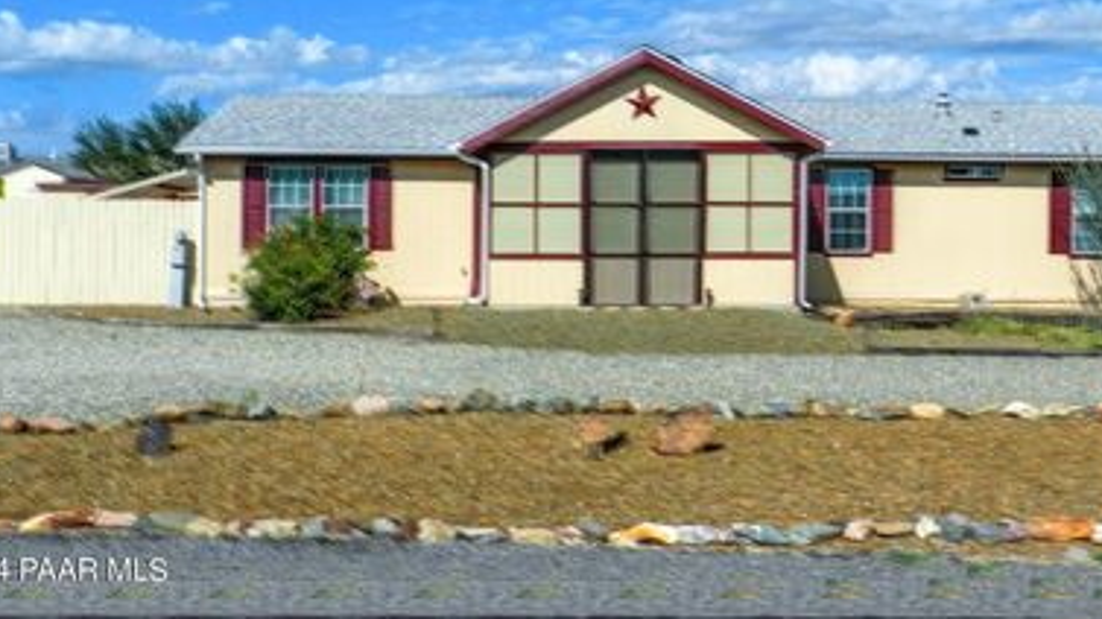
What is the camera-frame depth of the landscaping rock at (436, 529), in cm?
895.3
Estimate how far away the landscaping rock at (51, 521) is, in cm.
896.9
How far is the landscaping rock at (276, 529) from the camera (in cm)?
889.8
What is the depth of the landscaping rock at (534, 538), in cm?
895.3
